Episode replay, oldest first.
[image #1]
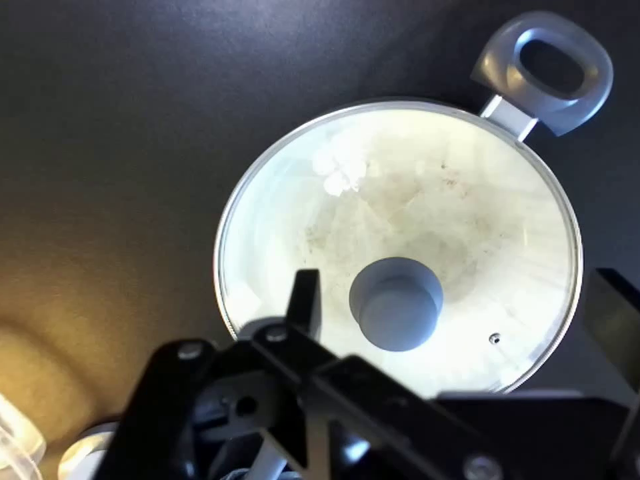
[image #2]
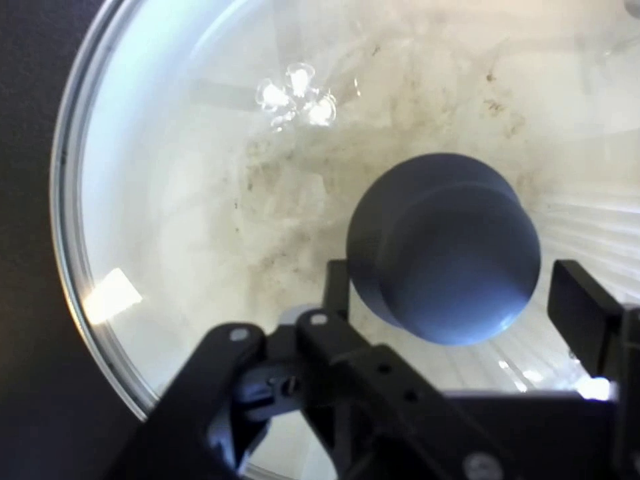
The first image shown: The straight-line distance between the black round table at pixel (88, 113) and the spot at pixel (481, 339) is 384 mm.
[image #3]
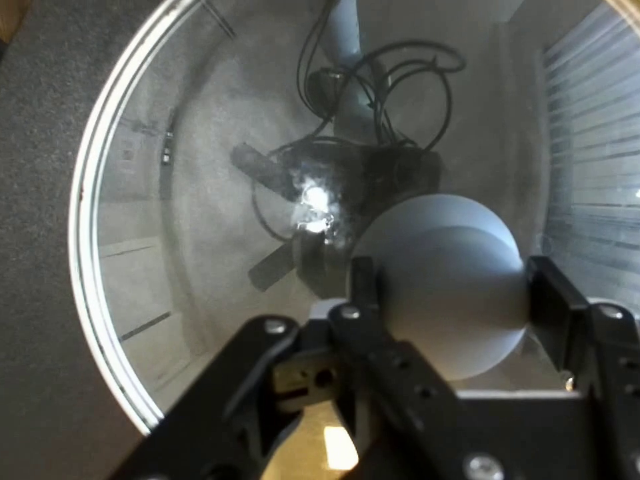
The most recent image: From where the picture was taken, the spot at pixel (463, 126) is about 258 mm away.
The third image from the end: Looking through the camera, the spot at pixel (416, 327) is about 313 mm away.
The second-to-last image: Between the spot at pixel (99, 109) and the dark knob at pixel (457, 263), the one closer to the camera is the dark knob at pixel (457, 263).
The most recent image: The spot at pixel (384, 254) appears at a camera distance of 161 mm.
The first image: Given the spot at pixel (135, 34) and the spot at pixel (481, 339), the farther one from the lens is the spot at pixel (481, 339).
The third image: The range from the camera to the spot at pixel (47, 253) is 277 mm.
